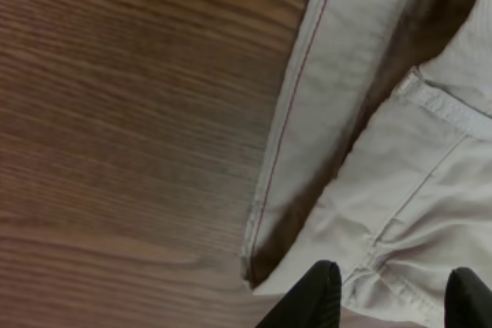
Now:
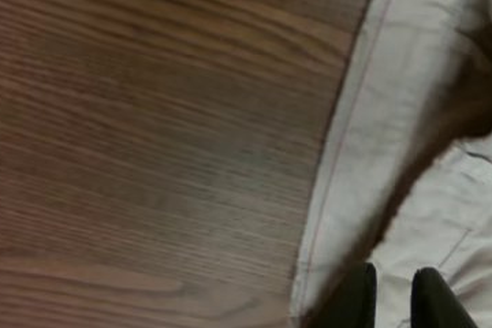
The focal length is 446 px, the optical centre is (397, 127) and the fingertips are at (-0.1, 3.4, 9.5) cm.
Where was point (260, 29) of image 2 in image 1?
out of view
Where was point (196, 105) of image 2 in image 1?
[208, 77]
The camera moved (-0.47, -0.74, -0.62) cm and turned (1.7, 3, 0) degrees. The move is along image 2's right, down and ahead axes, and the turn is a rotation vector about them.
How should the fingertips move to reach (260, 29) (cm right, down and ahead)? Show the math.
In image 1: out of view, so can't triangulate
Depth ≈ 20.1 cm
Right of the camera = (x - centre x) · depth / focal length = (260 - 397) · 20.1 / 446 = -6.2 cm
Down from the camera = (y - centre y) · depth / focal length = (29 - 127) · 20.1 / 446 = -4.4 cm
Offset = (right, down, depth) - fingertips = (-6.2, -4.4, 20.1) - (-0.1, 3.4, 9.5) = (-6.1, -7.8, 10.6) cm
Between the fingers? no
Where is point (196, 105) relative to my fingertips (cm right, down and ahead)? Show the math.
In image 1: (208, 77)
Lens distortion: small
With the camera's turn undone = (208, 77) rotated by (-1.7, -3, 0) degrees = (180, 89)
Shift in x = 180 - 196 = -16 px
Pixels from centre = 180 - 397 = -217 px
Depth = (focal length · move right - pixels from centre · move ahead) / shift = (446 · (-0.47) - (-217) · (-0.62)) / (-16) = (-209.62 - 134.54) / (-16) = -344.16 / (-16) = 21.5 cm
Right of the camera = (x - centre x) · depth / focal length = (196 - 397) · 21.5 / 446 = -9.7 cm
Down from the camera = (y - centre y) · depth / focal length = (105 - 127) · 21.5 / 446 = -1.1 cm
Offset = (right, down, depth) - fingertips = (-9.7, -1.1, 21.5) - (-0.1, 3.4, 9.5) = (-9.6, -4.5, 12.0) cm
Between the fingers? no
